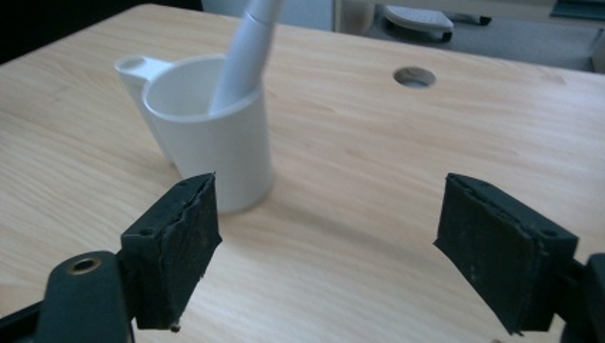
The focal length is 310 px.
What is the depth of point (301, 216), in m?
0.241
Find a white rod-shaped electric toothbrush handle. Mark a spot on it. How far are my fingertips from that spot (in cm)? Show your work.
Where the fingertips would meet: pixel (326, 189), depth ≈ 11.2 cm
White rod-shaped electric toothbrush handle: pixel (240, 76), depth ≈ 18.4 cm
Forward = object depth - fingertip depth = 18.4 - 11.2 = 7.2 cm
Right of the fingertips ≈ -4.5 cm
Down from the fingertips ≈ -6.3 cm
Distance = √(forward² + right² + down²) = √(7.2² + (-4.5)² + (-6.3)²) = 10.6 cm
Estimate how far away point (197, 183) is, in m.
0.087
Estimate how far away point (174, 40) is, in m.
0.481
